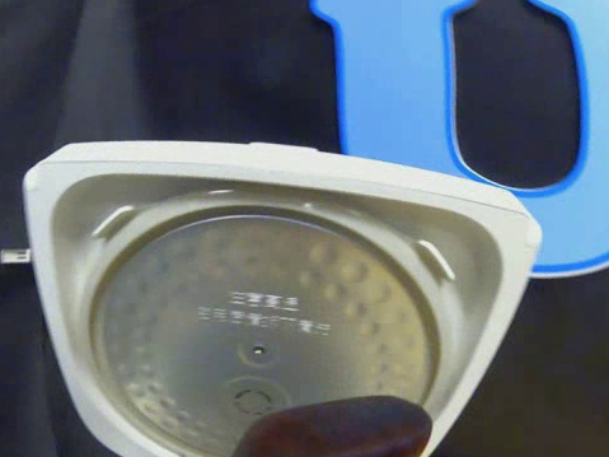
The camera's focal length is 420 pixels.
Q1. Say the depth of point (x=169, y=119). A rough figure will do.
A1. Somewhere near 42 centimetres.

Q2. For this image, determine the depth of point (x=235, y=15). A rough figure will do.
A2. Its depth is about 34 centimetres.

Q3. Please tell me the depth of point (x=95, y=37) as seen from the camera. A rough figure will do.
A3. Roughly 42 centimetres.

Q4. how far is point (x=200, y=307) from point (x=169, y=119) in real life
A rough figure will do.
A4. ~33 centimetres

